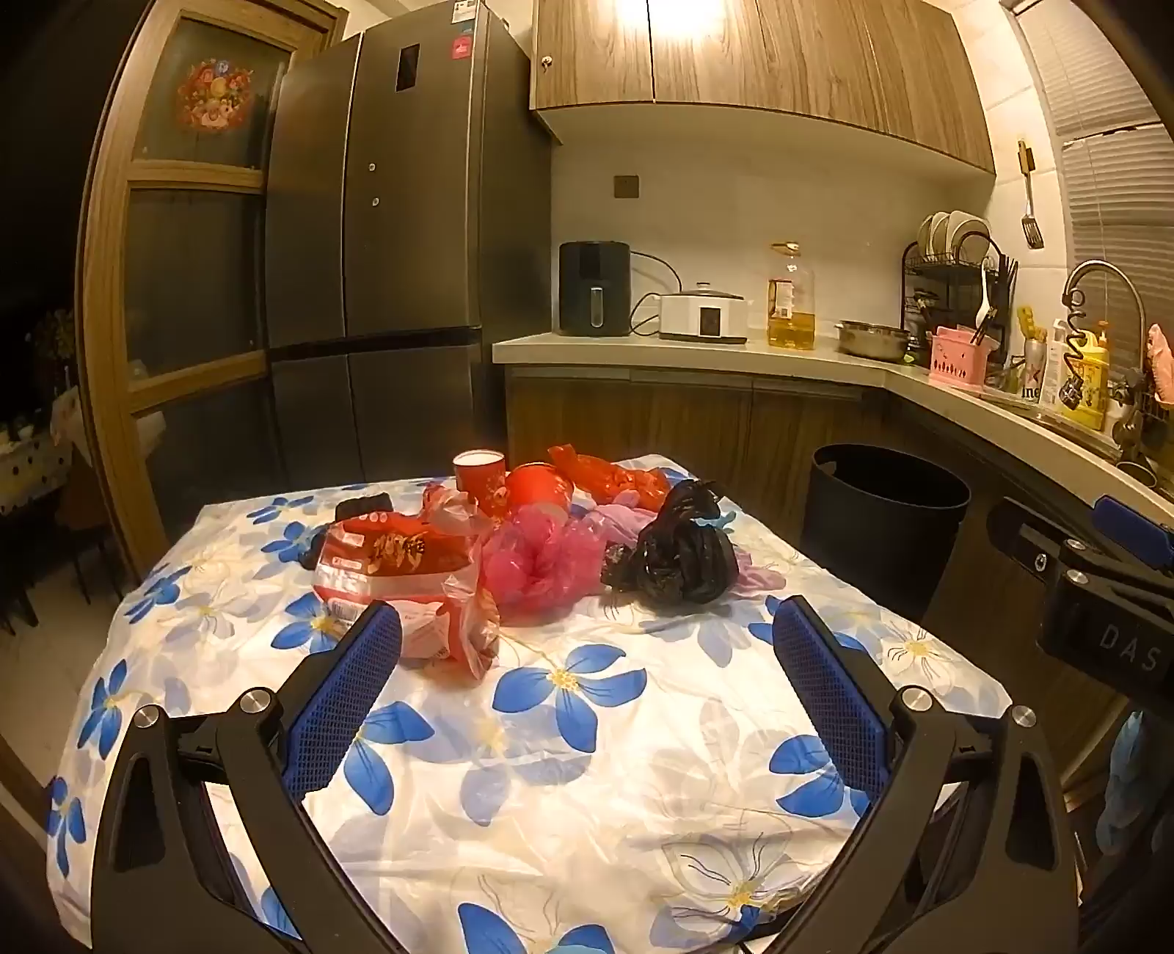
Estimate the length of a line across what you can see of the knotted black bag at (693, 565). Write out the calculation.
Actual size ~ 8.3 cm
Endpoints: (649, 523), (723, 593)
Apparent size = sqrt((723 - 649)**2 + (593 - 523)**2) = 102 px
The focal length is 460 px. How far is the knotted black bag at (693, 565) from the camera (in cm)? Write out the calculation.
Depth = focal length * actual size / apparent size = 460 * 8.3 / 102 = 37.4 cm
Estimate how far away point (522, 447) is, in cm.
117.1
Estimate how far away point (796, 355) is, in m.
0.946
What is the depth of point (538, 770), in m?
0.216
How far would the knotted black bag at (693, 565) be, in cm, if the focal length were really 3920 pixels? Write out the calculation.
Depth = focal length * actual size / apparent size = 3920 * 8.3 / 102 = 319.0 cm
